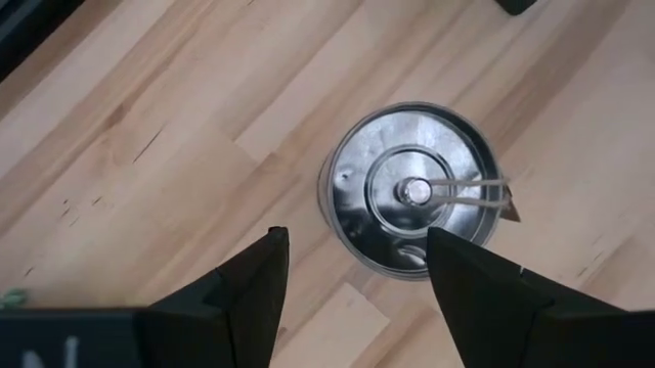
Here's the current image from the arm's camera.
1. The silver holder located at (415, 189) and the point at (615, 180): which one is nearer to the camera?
The silver holder located at (415, 189)
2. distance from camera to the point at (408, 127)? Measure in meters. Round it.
Approx. 0.14 meters
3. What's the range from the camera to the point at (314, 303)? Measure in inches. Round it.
Approx. 9 inches
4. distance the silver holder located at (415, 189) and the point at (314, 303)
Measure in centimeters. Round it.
Approx. 12 centimeters
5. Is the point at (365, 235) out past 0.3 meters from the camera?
Nope
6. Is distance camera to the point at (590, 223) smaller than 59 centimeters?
Yep
